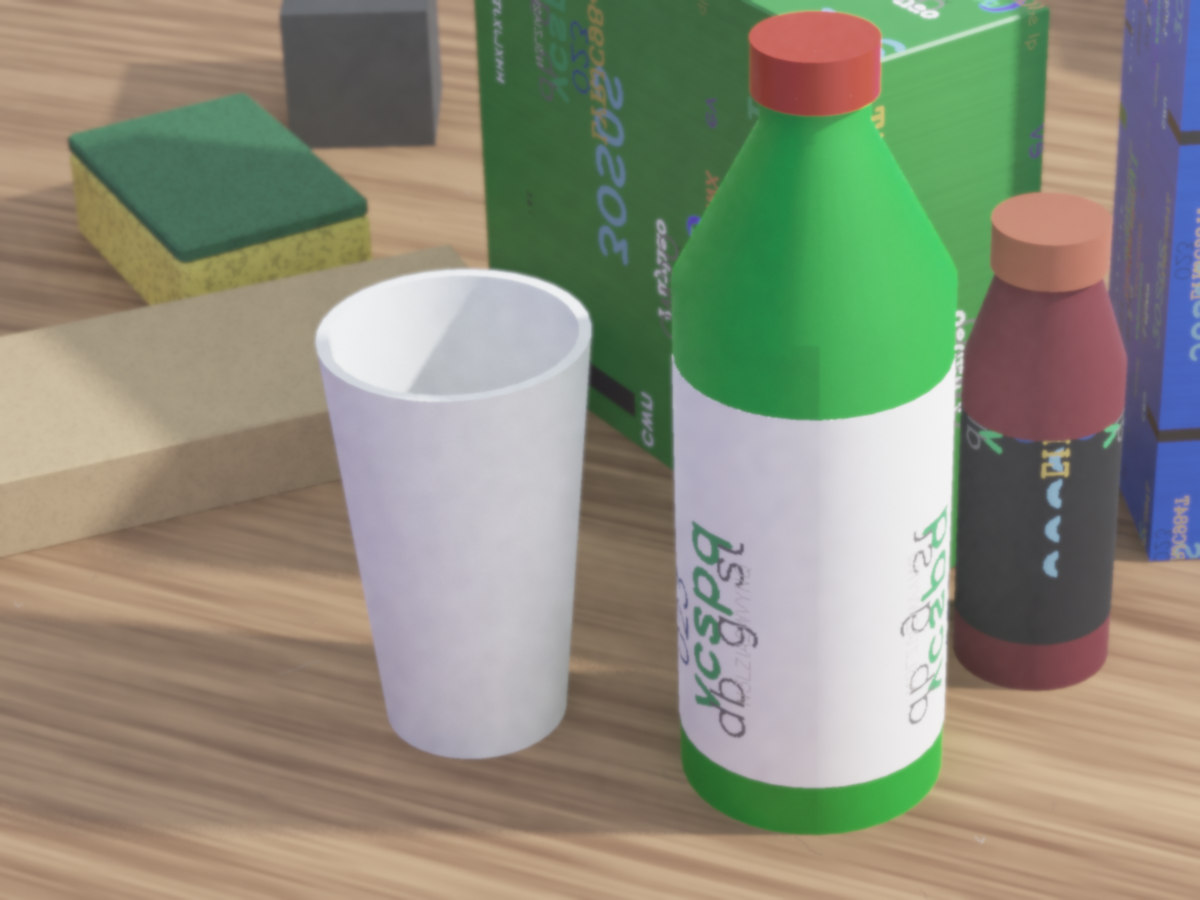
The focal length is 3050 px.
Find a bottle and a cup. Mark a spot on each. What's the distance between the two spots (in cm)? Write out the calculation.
Bottle: pixel (1040, 451), depth ≈ 78.0 cm
Cup: pixel (463, 496), depth ≈ 75.0 cm
Offset across the image ≈ 14.6 cm
Depth offset = 78.0 − 75.0 = 3.0 cm
Total distance = √(offset across the image² + depth offset²) = √(14.6² + 3.0²) = 14.9 cm
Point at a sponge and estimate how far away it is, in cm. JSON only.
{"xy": [212, 201], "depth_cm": 100.6}
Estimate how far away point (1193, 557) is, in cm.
87.0
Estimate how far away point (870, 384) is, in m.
0.703
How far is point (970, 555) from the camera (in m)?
0.809
